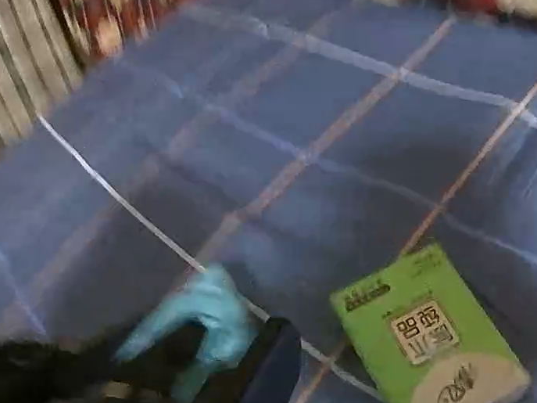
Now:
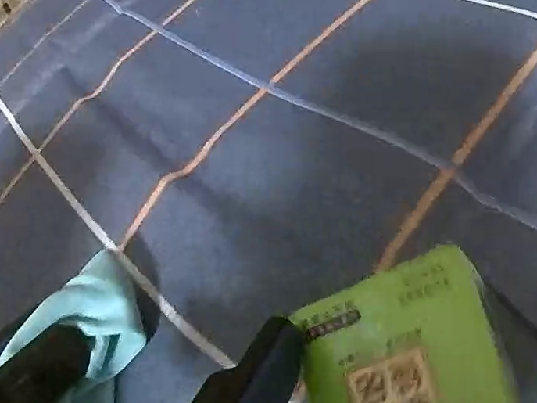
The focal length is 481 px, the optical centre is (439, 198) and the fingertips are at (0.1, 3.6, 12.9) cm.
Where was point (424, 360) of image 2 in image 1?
[439, 306]
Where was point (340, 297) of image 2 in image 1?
[372, 278]
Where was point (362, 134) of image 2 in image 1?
[376, 185]
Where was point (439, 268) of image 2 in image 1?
[435, 255]
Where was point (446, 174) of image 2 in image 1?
[436, 210]
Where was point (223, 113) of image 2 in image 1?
[271, 170]
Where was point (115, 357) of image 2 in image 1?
[219, 343]
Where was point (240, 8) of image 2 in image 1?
[277, 93]
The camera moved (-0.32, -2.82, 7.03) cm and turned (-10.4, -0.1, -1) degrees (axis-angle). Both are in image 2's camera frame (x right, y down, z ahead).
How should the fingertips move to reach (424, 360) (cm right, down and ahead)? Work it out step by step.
In image 1: (439, 306)
Lens distortion: small
Corrected for the turn = (439, 306) rotated by (10.4, 0.1, 1) degrees = (439, 217)
Disparity in y = 217 - 360 = -143 px
Pixels from centre = 217 - 198 = 19 px
Depth = (focal length * move down - pixels from centre * move ahead) / disparity = (481 * (-2.82) - 19 * 7.03) / (-143) = (-1356.42 - 133.57) / (-143) = -1489.99 / (-143) = 10.4 cm
Right of the camera = (x - centre x) * depth / focal length = (424 - 439) * 10.4 / 481 = -0.3 cm
Down from the camera = (y - centre y) * depth / focal length = (360 - 198) * 10.4 / 481 = 3.5 cm
From the fingertips = (right, down, depth) - fingertips = (-0.3, 3.5, 10.4) - (0.1, 3.6, 12.9) = (-0.4, -0.1, -2.5) cm
Between the fingers? yes
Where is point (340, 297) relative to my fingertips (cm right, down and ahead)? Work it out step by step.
In image 1: (372, 278)
Lens distortion: small
Corrected for the turn = (372, 278) rotated by (10.4, 0.1, 1) degrees = (373, 189)
Disparity in y = 189 - 297 = -108 px
Pixels from centre = 189 - 198 = -9 px
Depth = (focal length * move down - pixels from centre * move ahead) / disparity = (481 * (-2.82) - (-9) * 7.03) / (-108) = (-1356.42 - (-63.27)) / (-108) = -1293.15 / (-108) = 12.0 cm
Right of the camera = (x - centre x) * depth / focal length = (340 - 439) * 12.0 / 481 = -2.5 cm
Down from the camera = (y - centre y) * depth / focal length = (297 - 198) * 12.0 / 481 = 2.5 cm
From the fingertips = (right, down, depth) - fingertips = (-2.5, 2.5, 12.0) - (0.1, 3.6, 12.9) = (-2.6, -1.1, -0.9) cm
Between the fingers? maybe
